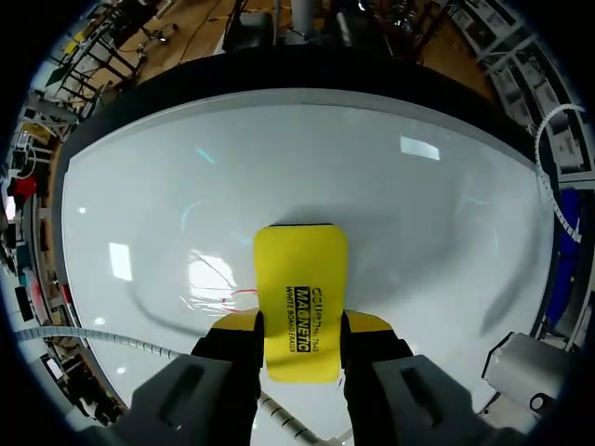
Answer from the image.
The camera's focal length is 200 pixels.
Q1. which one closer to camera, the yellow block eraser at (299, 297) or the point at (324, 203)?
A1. yellow block eraser at (299, 297)

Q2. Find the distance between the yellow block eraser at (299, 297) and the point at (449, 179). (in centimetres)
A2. 14.3

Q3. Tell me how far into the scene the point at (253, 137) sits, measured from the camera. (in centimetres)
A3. 12.3

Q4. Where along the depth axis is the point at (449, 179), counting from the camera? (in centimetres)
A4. 12.1

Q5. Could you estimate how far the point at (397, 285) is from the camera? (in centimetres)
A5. 12.7

